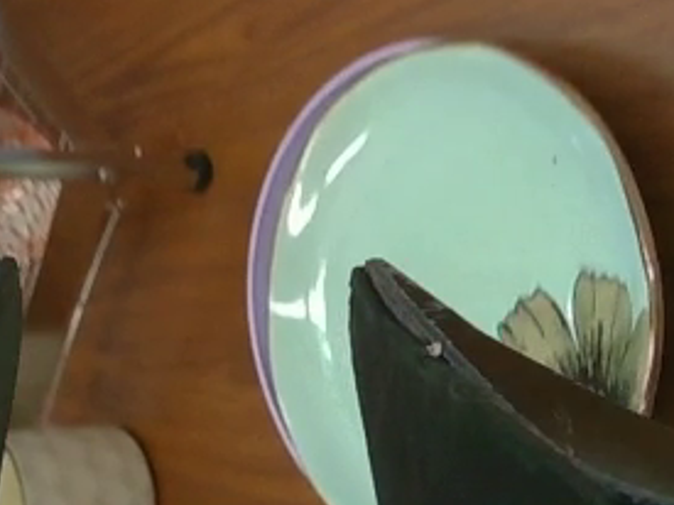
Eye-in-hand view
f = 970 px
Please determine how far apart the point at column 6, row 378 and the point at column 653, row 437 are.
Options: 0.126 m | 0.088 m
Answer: 0.088 m
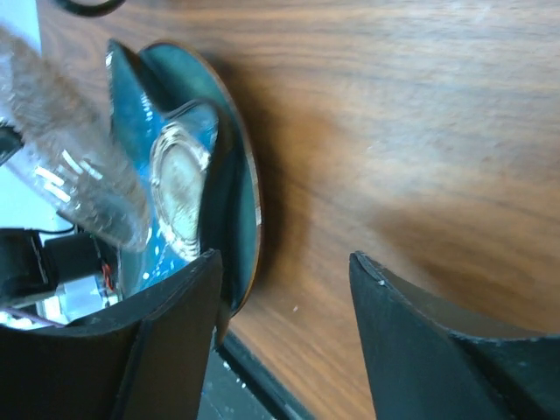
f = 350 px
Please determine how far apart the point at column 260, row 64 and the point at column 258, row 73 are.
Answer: 0.005 m.
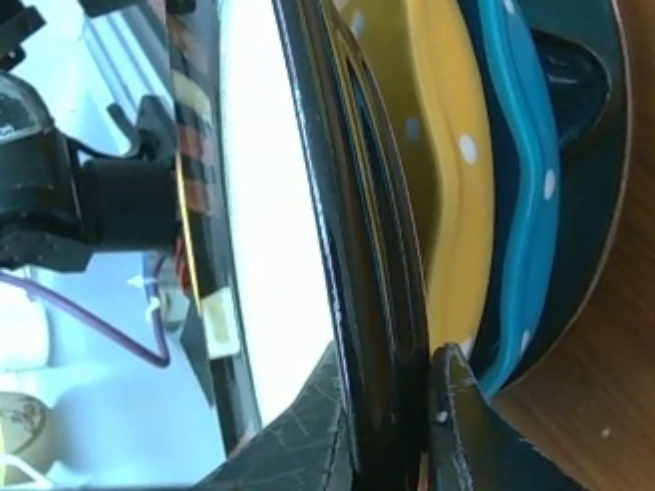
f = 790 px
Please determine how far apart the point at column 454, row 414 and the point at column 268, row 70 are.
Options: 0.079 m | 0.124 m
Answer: 0.124 m
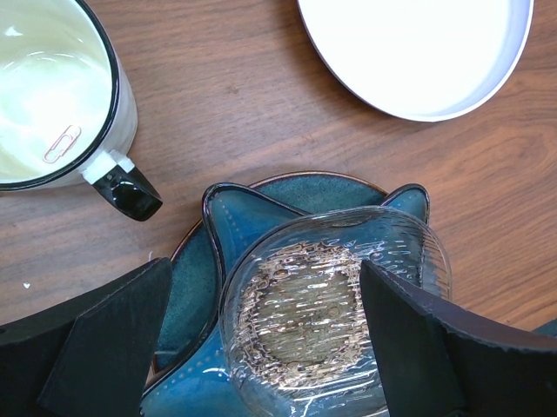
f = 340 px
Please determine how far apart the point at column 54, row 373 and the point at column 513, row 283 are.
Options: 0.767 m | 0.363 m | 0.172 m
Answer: 0.363 m
